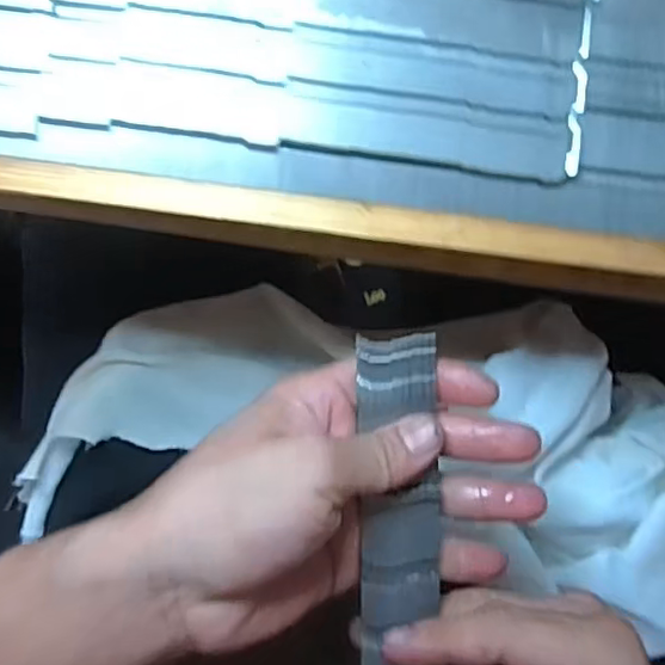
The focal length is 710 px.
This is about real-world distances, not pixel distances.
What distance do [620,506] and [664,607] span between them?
0.057 m

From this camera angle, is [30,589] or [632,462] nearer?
[30,589]

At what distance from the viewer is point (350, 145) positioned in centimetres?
28.1

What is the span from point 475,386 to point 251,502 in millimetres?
106

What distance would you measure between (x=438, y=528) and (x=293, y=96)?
188 mm

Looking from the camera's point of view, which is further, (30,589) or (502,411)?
(502,411)

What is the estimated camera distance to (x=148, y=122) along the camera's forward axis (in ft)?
0.916

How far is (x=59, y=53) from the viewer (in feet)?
0.897

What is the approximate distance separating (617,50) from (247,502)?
0.754 ft

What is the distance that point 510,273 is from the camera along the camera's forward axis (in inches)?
11.68

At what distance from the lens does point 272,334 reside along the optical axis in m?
0.505

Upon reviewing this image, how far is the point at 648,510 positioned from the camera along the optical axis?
415mm

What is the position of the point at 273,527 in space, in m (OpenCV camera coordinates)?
(-0.020, 0.063, 0.255)

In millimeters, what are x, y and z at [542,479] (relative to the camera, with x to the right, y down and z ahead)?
(114, 76, 408)

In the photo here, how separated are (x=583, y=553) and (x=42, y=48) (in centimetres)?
39.4

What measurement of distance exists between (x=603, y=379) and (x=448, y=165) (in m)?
0.195

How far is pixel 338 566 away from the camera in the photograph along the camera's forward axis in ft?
0.984

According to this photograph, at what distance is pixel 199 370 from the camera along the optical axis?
49.1 centimetres

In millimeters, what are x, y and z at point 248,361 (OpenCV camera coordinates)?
(-58, 16, 500)

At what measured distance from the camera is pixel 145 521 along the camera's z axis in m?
0.259
